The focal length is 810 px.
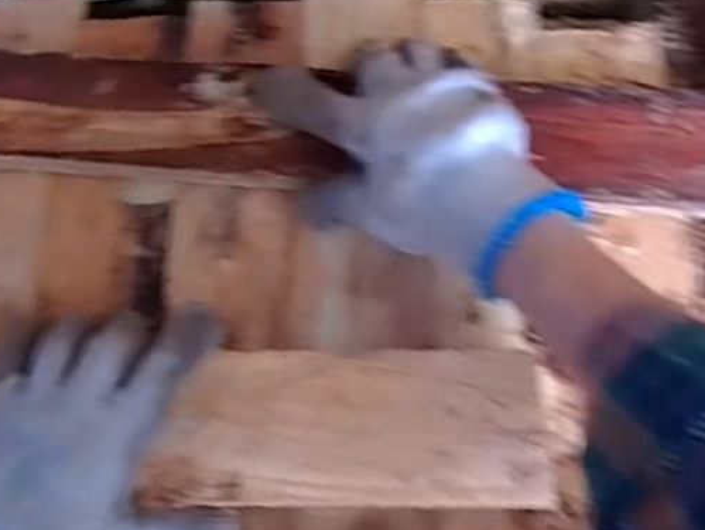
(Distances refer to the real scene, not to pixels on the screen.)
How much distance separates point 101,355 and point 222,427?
2.67 inches

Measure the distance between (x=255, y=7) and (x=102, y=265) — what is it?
0.610 feet

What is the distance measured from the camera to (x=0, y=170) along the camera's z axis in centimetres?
47.3

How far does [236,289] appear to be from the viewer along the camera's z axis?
1.476ft

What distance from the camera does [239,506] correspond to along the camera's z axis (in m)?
0.40

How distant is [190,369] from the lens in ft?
1.32

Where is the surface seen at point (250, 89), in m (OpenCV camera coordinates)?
(-0.059, -0.102, 0.461)

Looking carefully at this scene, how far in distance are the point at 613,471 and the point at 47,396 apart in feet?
0.81

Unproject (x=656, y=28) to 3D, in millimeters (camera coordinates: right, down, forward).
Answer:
(186, -145, 479)

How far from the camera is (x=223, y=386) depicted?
1.330ft

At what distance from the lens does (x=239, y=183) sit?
0.46 metres

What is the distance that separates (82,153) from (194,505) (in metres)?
0.21

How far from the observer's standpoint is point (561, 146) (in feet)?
1.43

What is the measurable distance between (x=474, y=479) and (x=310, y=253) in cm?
14.6

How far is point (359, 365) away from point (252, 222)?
10.5cm

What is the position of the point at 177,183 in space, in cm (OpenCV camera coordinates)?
(-10.1, -4.8, 46.5)

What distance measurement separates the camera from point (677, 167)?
0.42m

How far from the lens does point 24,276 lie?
0.47 meters
